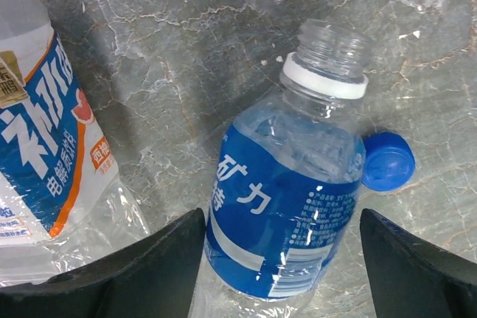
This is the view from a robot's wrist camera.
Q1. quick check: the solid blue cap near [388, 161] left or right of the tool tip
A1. right

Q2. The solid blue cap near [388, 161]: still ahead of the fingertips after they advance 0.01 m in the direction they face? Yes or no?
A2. yes

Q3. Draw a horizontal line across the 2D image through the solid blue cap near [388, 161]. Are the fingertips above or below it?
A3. below

